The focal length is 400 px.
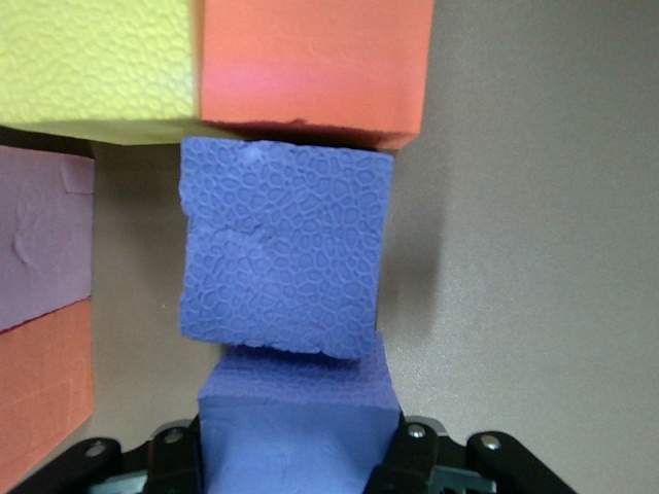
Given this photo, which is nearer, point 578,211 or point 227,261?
point 227,261

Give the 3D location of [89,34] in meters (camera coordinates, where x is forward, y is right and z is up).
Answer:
(0.106, -0.065, 0.057)

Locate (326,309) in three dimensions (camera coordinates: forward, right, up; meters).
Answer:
(0.115, -0.001, -0.017)

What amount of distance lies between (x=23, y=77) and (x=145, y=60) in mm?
36

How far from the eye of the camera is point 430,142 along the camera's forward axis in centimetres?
16.2

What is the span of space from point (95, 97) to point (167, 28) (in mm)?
27

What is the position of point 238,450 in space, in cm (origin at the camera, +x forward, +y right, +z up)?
(10.5, -2.5, -5.4)

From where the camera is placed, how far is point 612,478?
18.0cm

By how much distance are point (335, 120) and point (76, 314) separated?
14.6 cm

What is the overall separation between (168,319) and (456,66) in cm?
16.4

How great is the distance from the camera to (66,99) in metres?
0.109

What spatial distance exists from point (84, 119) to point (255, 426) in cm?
9.7

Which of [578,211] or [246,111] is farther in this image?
[578,211]

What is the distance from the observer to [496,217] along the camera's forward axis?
0.165 metres

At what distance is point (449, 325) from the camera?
17.4cm

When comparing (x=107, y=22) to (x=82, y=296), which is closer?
(x=107, y=22)

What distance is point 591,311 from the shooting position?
0.169 meters

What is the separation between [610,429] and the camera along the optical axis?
177 millimetres

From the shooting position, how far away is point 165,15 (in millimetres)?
104

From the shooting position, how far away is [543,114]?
157mm
